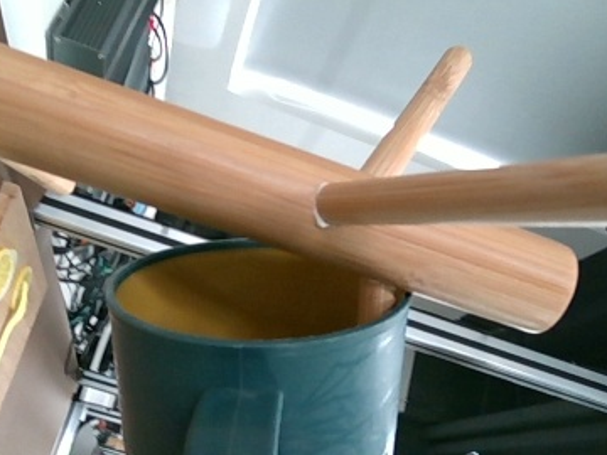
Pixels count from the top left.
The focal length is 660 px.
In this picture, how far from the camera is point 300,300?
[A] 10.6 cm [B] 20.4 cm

B

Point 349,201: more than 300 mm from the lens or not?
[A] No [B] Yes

A

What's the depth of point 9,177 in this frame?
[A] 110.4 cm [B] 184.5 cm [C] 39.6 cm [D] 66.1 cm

D

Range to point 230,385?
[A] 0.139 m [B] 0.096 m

A

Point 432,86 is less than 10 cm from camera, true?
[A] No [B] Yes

A

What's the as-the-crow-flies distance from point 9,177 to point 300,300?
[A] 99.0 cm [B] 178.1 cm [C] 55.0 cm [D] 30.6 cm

C

